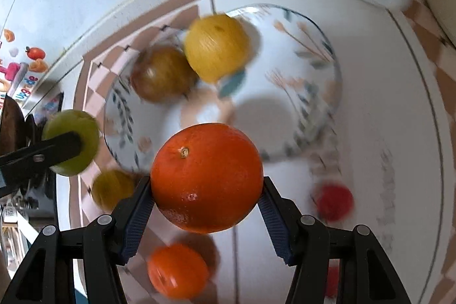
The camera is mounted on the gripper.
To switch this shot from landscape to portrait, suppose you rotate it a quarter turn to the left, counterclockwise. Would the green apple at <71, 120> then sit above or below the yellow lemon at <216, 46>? below
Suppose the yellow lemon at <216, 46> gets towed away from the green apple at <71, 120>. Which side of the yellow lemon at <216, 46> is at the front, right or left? right
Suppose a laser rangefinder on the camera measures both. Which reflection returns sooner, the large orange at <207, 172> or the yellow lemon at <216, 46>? the large orange
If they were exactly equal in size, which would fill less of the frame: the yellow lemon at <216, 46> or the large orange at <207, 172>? the yellow lemon
